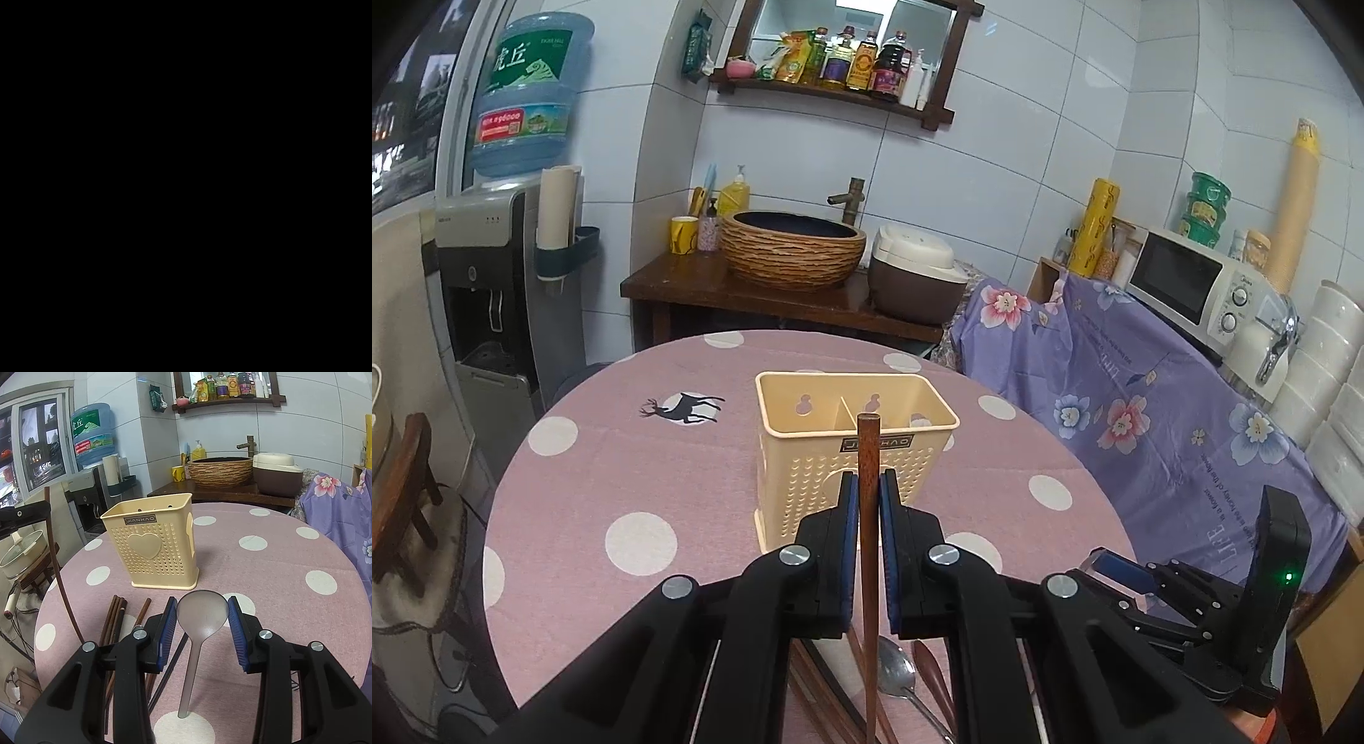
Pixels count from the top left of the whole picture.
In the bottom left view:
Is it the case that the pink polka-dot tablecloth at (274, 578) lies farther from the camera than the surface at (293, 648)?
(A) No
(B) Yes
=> B
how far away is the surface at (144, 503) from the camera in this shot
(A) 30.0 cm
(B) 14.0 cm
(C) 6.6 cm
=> A
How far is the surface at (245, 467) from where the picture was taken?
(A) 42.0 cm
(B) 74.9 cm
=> B
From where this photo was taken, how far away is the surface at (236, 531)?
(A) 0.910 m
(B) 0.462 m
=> B
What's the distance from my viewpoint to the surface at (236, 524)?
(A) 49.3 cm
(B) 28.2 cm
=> A
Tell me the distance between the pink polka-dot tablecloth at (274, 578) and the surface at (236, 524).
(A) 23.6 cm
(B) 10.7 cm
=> A
